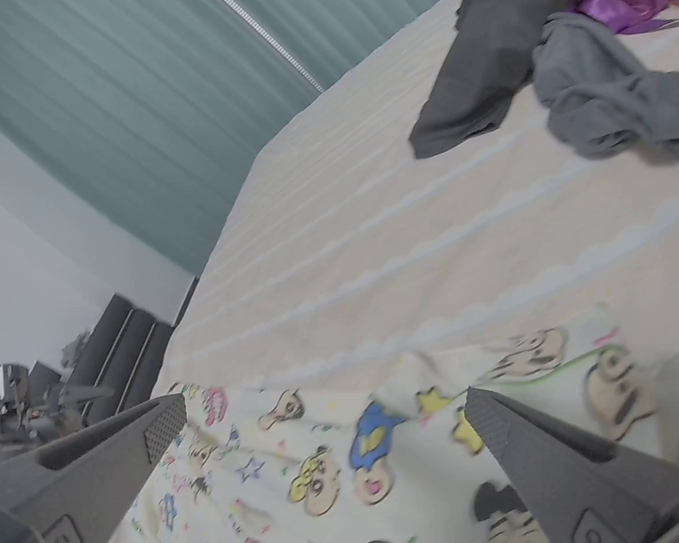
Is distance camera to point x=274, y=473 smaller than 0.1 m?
No

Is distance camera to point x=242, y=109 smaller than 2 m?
Yes

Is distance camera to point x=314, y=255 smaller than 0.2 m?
No

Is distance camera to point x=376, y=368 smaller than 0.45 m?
Yes

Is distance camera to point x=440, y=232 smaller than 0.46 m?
Yes

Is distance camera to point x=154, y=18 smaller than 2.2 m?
Yes

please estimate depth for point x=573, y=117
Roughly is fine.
0.17 m

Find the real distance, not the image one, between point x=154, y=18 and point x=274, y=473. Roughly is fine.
1.73 m

